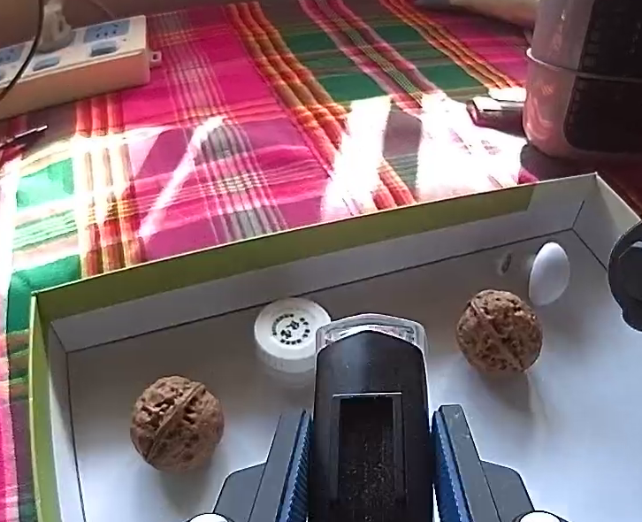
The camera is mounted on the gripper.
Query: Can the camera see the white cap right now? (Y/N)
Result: Y
